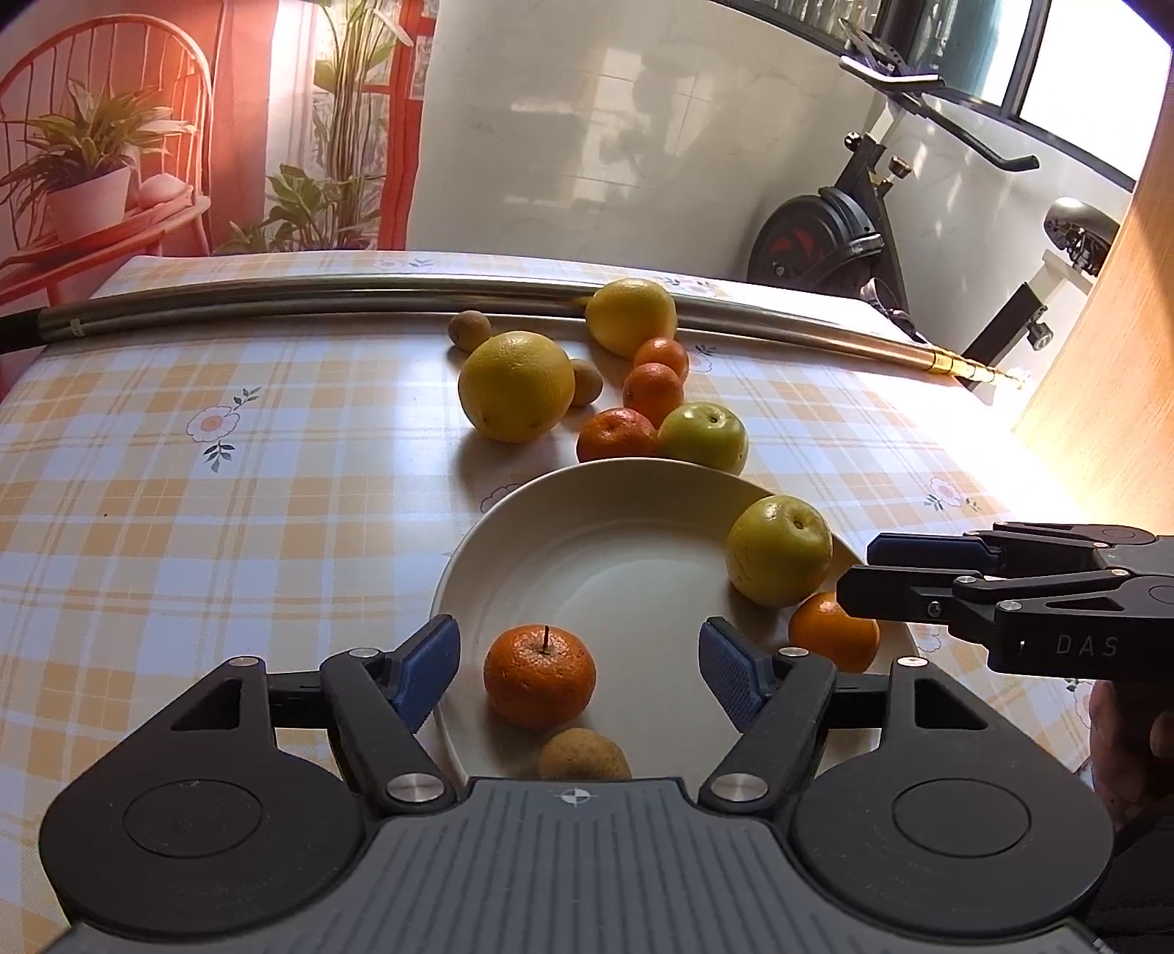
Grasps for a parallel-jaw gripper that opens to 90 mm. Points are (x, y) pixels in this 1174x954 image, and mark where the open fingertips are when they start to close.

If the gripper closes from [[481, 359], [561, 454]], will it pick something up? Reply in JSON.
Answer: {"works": true}

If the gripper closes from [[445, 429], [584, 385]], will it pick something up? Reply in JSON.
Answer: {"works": true}

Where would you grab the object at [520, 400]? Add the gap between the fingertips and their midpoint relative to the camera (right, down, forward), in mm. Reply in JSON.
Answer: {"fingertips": [[443, 424], [578, 382]], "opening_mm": 84, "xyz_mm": [-30, -48, 273]}

